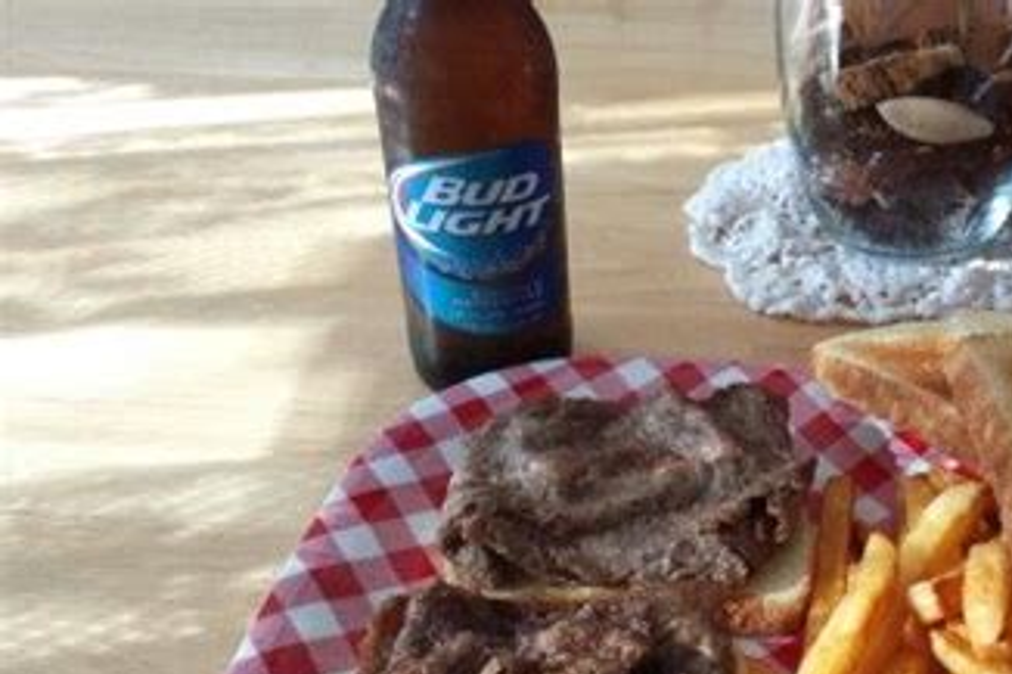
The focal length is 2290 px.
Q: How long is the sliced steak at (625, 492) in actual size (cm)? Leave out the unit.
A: 11.9
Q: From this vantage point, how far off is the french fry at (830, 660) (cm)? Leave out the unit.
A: 68.6
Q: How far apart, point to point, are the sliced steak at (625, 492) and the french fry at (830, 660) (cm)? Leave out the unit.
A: 10.0
